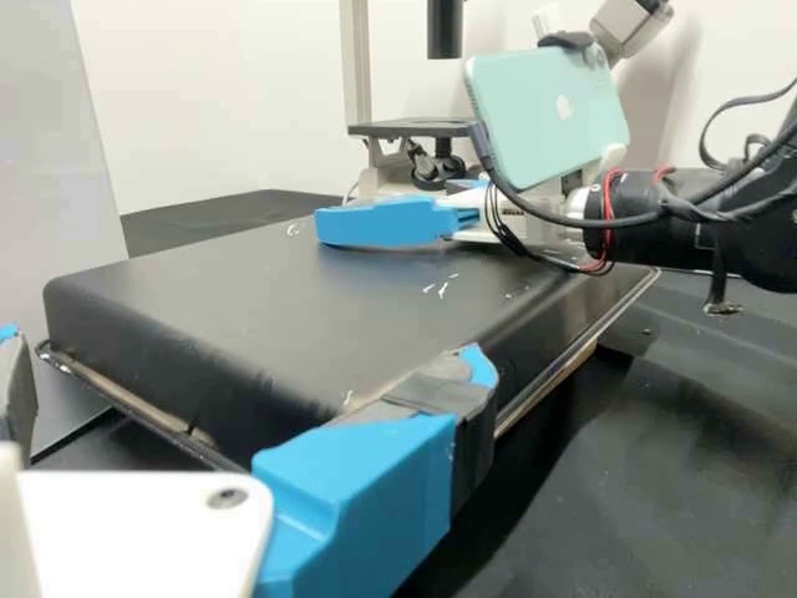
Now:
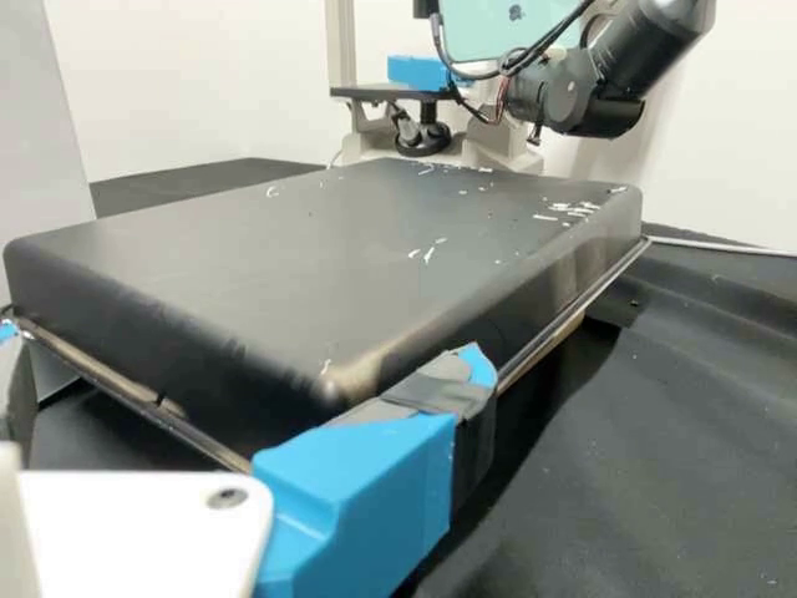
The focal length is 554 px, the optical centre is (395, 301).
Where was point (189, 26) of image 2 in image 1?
[213, 68]
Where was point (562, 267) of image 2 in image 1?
[571, 298]
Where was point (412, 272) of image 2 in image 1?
[427, 306]
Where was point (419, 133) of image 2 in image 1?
[435, 168]
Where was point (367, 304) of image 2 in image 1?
[385, 338]
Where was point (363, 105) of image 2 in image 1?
[379, 141]
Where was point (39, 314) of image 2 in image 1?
[75, 349]
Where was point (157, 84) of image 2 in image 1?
[181, 122]
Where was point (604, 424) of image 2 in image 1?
[617, 452]
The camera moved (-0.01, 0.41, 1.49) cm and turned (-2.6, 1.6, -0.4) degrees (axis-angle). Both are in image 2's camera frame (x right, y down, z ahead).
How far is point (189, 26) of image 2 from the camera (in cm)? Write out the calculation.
Match in image 1: (213, 68)
Lens distortion: small
With the camera's turn undone = (213, 68) rotated by (2.6, -1.6, 0.4) degrees = (193, 34)
Parallax in y = 34 − 26 = 8 px, too small to triangulate
Depth ≈ 106.6 cm
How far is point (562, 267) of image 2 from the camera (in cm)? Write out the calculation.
Match in image 1: (571, 298)
Lens distortion: small
With the camera's turn undone = (571, 298) rotated by (2.6, -1.6, 0.4) degrees = (554, 274)
Parallax in x = 554 − 562 = -8 px, too small to triangulate
Depth ≈ 32.5 cm
